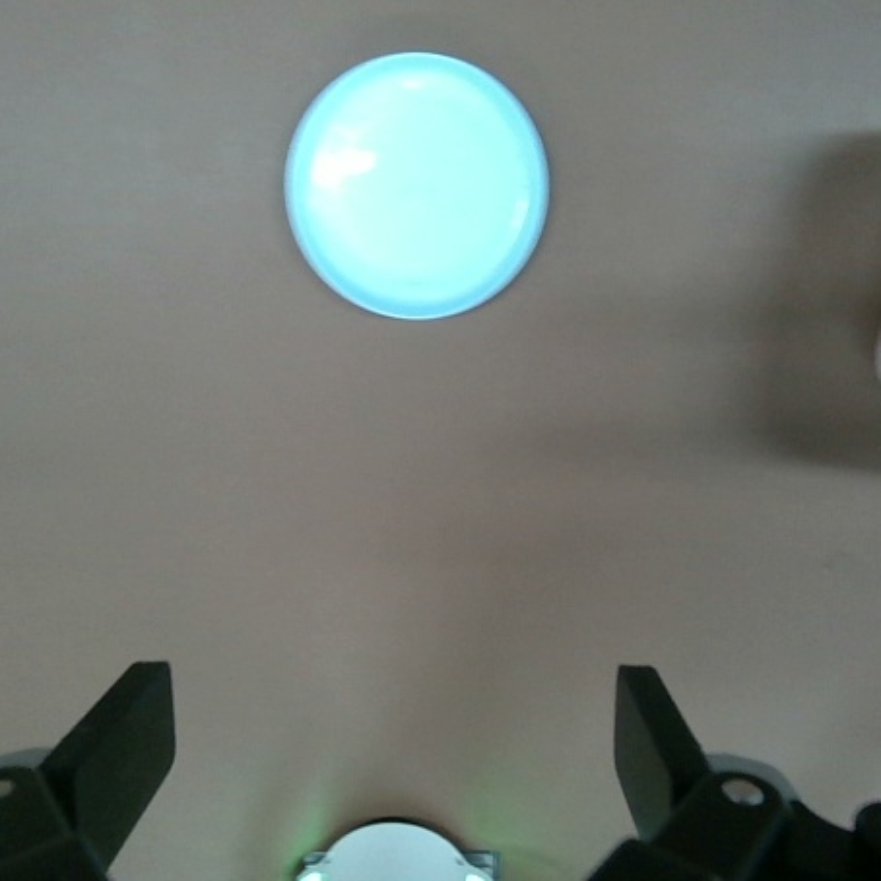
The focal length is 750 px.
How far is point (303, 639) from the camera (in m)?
0.656
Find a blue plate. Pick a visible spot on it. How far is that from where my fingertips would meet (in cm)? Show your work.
Where the fingertips would meet: at (393, 707), depth ≈ 16.4 cm
Blue plate: at (416, 181), depth ≈ 54.8 cm
Forward = object depth - fingertip depth = 54.8 - 16.4 = 38.4 cm
Right of the fingertips ≈ -0.8 cm
Down from the fingertips ≈ -23.9 cm
Straight-line distance = √(forward² + right² + down²) = √(38.4² + (-0.8)² + (-23.9)²) = 45.2 cm
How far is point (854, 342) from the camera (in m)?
0.584
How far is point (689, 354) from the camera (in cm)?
58.8
